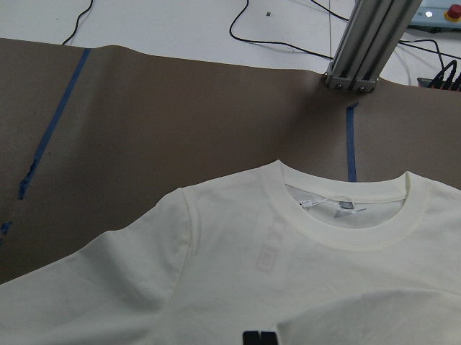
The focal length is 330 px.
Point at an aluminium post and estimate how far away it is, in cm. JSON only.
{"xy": [364, 43], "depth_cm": 41.4}
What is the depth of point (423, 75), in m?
0.649
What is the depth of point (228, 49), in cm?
67.4
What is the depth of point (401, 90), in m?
0.492
